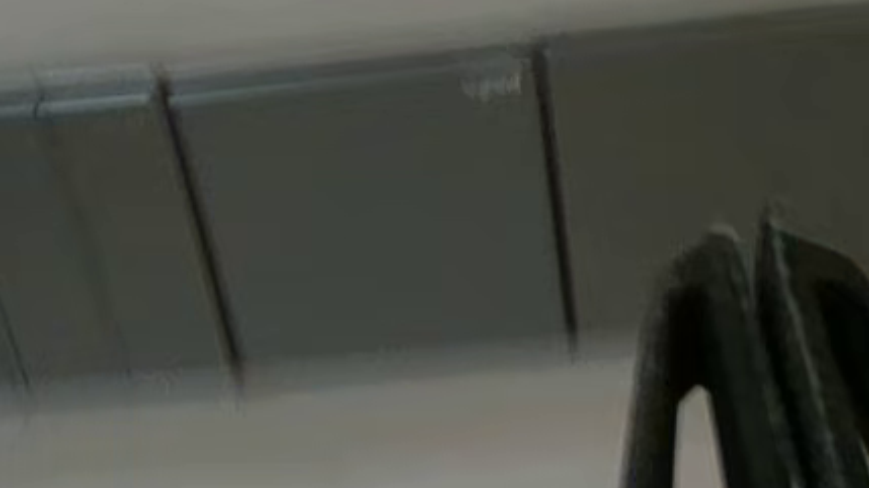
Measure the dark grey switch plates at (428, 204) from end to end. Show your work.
Real size ≈ 8.4 cm
Opposite edges: (205, 226), (552, 192)
Apparent size = √((552 − 205)² + (226 − 192)²) = 349 px
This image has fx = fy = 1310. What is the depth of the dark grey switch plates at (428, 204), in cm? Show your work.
Distance from the camera = focal length × real size / apparent size = 1310 × 8.4 / 349 = 31.5 cm
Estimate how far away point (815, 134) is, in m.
0.305
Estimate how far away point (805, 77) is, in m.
0.297
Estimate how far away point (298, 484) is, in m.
0.378
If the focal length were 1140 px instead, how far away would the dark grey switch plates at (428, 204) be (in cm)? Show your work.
Distance from the camera = focal length × real size / apparent size = 1140 × 8.4 / 349 = 27.4 cm
